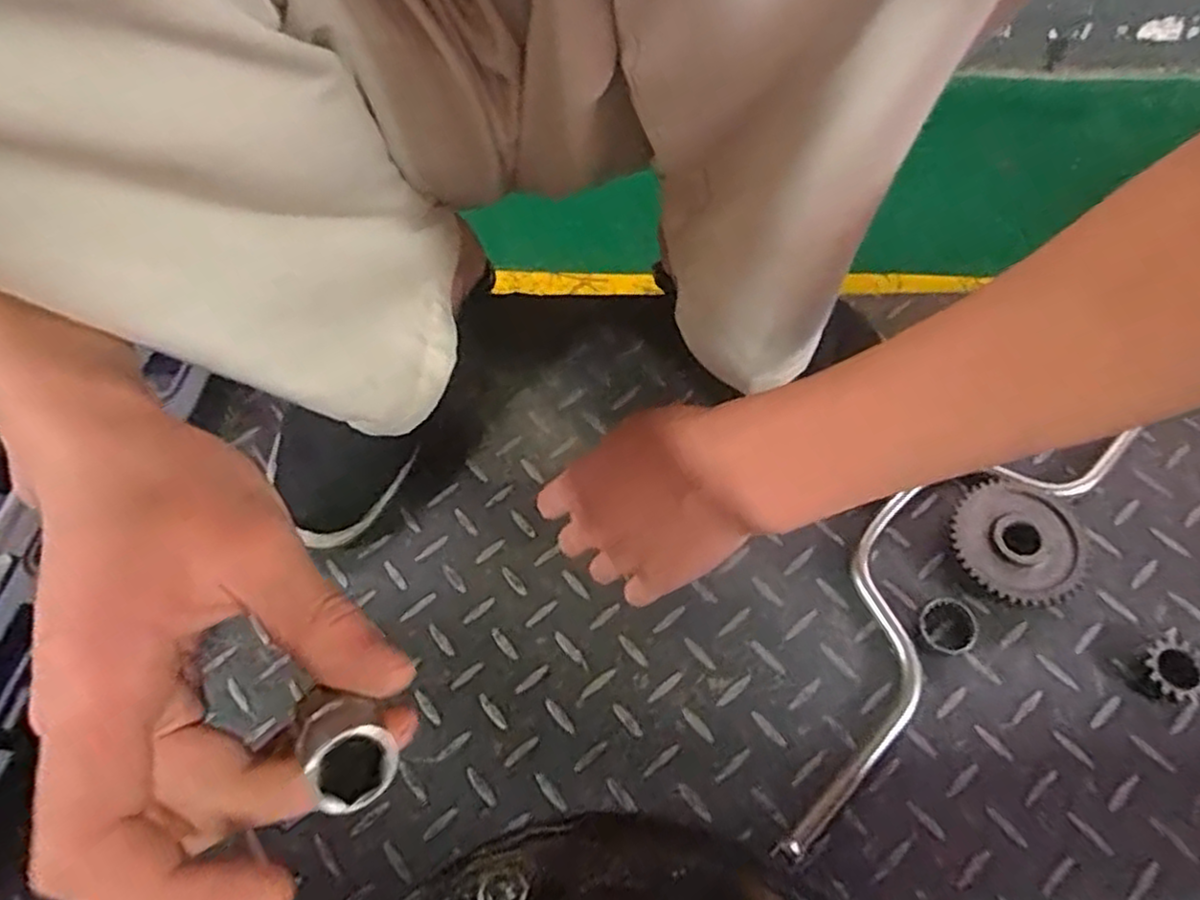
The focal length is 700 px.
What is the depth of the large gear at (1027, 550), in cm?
40.7
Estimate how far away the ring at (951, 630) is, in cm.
39.3
